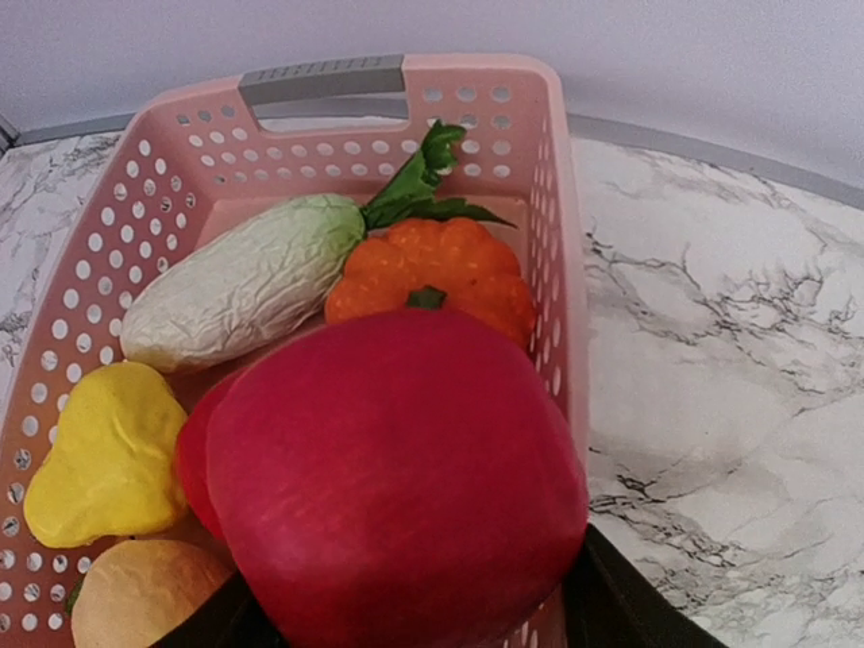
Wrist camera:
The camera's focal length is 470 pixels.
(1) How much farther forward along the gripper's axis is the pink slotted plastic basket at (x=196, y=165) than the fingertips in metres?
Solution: 0.191
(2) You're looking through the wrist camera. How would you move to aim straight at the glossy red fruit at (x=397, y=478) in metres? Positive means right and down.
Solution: [-0.006, -0.040]
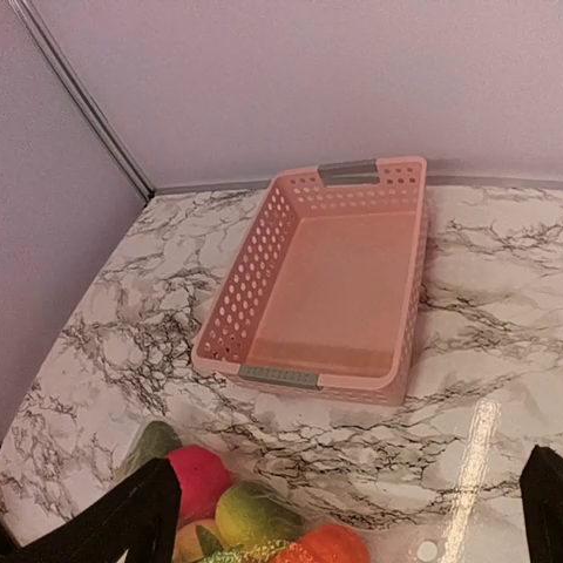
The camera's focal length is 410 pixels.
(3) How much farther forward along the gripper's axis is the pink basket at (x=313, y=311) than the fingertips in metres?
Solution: 0.348
